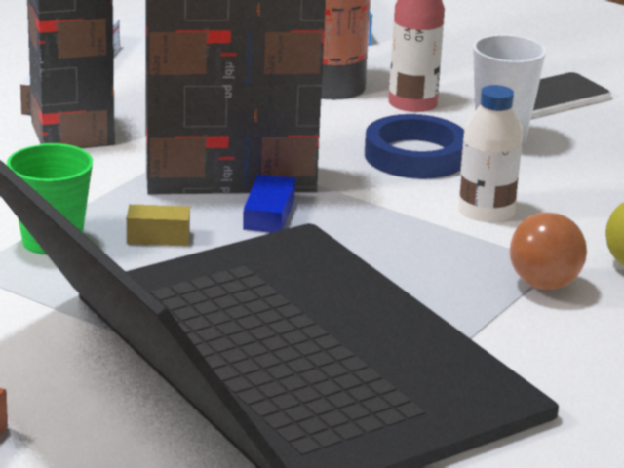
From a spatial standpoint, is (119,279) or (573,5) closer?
(119,279)

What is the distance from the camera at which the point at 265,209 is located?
1.642 meters

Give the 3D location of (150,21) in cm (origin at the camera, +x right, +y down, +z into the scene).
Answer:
(-14.4, -19.0, 162.7)

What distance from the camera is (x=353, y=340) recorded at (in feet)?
4.797

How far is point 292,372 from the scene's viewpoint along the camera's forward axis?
4.637 feet

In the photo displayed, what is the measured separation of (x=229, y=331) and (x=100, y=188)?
0.311 metres

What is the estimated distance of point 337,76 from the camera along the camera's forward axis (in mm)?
1914

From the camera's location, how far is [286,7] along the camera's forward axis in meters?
1.634

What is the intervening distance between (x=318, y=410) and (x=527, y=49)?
603mm

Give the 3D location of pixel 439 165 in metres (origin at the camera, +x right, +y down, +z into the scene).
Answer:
(0.123, -0.067, 1.761)

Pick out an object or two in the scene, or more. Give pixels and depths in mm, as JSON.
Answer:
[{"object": "block", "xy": [158, 224], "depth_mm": 1609}, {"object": "ball", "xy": [548, 251], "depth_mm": 1534}]

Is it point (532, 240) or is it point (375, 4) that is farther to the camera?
point (375, 4)

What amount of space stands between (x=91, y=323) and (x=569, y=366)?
39.2cm

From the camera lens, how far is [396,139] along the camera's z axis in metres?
1.837

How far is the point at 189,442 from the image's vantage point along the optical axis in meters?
1.349

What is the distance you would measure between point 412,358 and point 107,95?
494 mm

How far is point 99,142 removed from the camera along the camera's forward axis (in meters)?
1.797

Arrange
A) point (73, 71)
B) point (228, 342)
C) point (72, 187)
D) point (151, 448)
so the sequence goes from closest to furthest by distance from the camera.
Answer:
point (151, 448) < point (228, 342) < point (72, 187) < point (73, 71)
